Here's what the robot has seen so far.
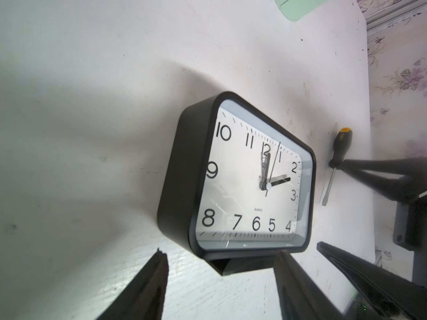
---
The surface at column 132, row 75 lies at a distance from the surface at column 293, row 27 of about 24.8 centimeters.
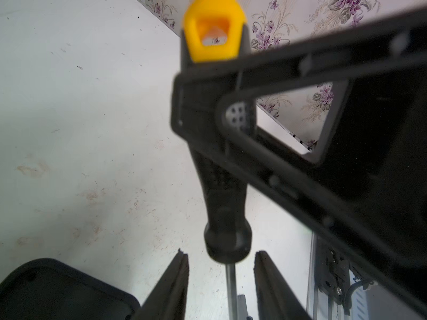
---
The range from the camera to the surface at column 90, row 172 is 22.8 centimeters.
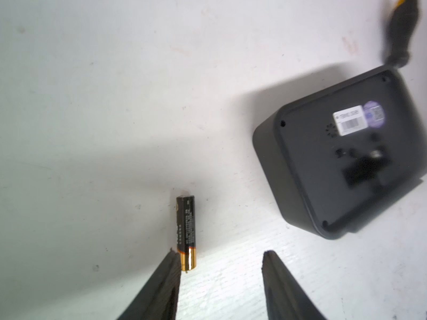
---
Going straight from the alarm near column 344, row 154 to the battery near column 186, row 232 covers 13.6 centimeters.
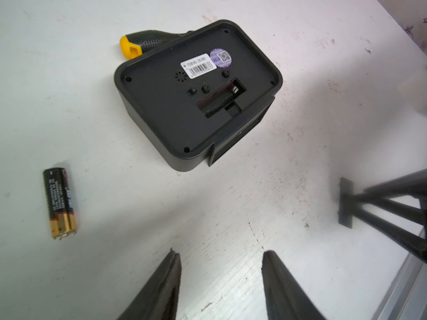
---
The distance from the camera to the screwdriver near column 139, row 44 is 18.4 centimeters.
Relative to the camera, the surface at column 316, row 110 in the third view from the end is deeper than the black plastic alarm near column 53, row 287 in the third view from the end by 38.7 centimeters.
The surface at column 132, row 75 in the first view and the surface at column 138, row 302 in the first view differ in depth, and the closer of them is the surface at column 138, row 302 in the first view.
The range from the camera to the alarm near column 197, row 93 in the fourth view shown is 16.6 centimeters.
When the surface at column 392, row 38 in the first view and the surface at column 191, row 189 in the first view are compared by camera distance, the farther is the surface at column 392, row 38 in the first view.
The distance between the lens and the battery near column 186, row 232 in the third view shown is 13.3 centimeters.
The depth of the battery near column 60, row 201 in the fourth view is 14.2 centimeters.
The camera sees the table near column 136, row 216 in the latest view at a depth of 15.9 centimeters.
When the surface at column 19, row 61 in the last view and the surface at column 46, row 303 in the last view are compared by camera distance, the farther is the surface at column 19, row 61 in the last view.
